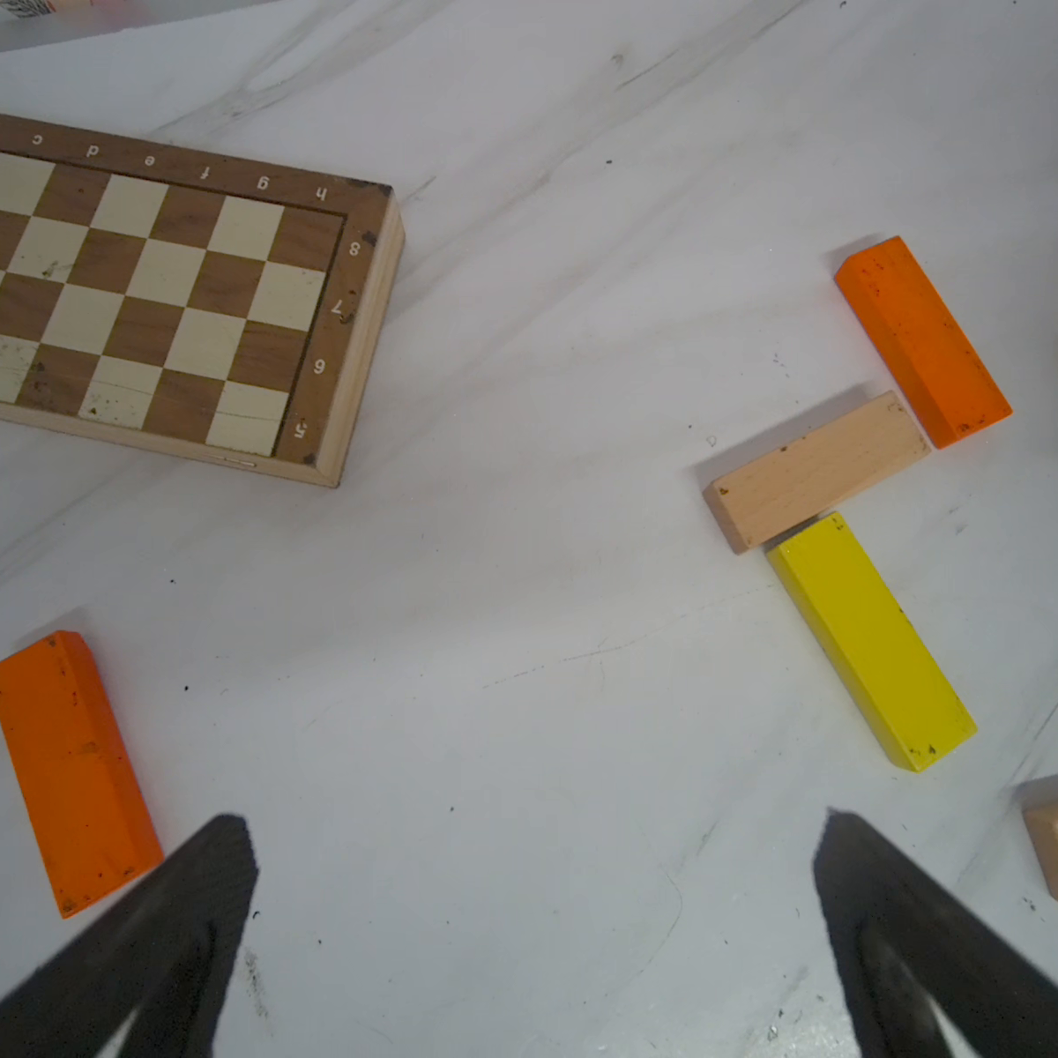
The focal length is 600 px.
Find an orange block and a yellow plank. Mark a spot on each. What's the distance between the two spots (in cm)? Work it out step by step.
Orange block: pixel (90, 821), depth ≈ 20.6 cm
Yellow plank: pixel (919, 718), depth ≈ 21.7 cm
Offset in the image plane ≈ 29.6 cm
Depth offset = 21.7 - 20.6 = 1.1 cm
Total distance = √(offset in the image plane² + depth offset²) = √(29.6² + 1.1²) = 29.6 cm
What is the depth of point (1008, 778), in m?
0.23
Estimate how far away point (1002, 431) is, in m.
0.26
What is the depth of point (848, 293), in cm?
27.2
